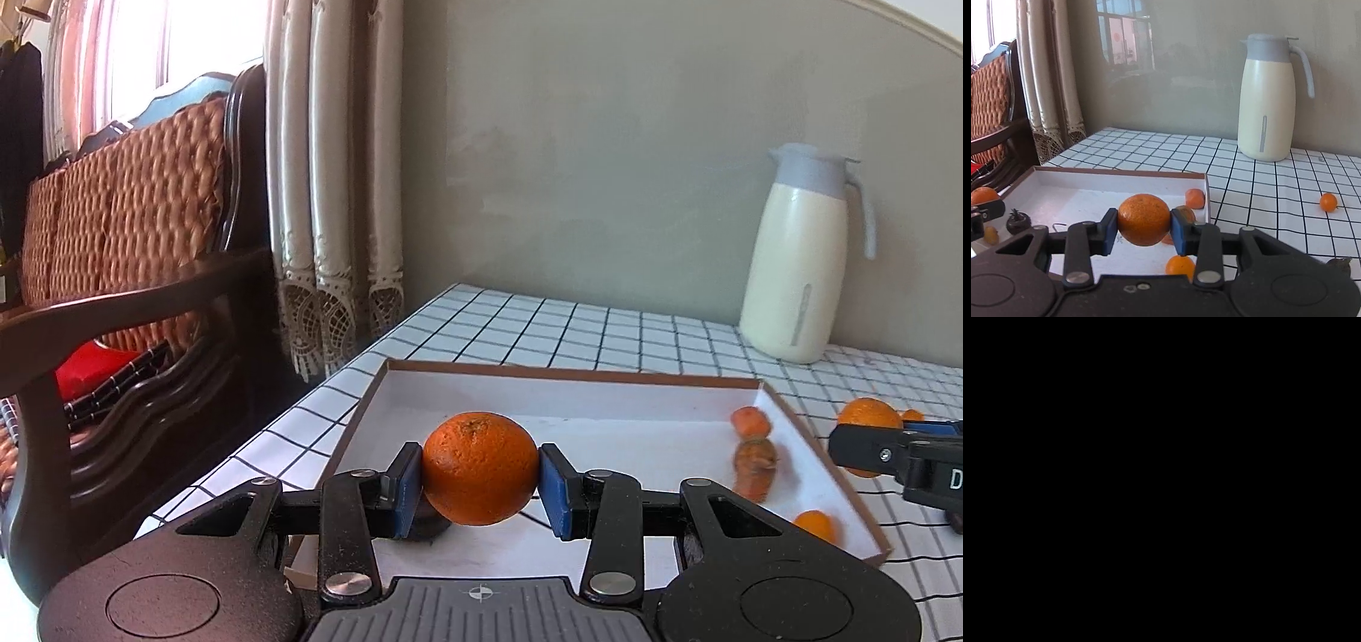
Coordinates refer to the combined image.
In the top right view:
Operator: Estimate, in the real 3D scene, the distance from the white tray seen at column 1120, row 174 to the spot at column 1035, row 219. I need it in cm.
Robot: ~16.5 centimeters
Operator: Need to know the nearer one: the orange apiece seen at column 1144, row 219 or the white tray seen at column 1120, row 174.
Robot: Looks like the orange apiece.
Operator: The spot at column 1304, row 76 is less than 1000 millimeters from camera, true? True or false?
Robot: True
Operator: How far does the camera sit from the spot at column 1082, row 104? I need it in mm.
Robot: Approximately 737 millimeters.
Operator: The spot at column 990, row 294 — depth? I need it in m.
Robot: Roughly 0.036 meters.
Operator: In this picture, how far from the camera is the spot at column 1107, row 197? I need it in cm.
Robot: I'd say 36.6 centimeters.
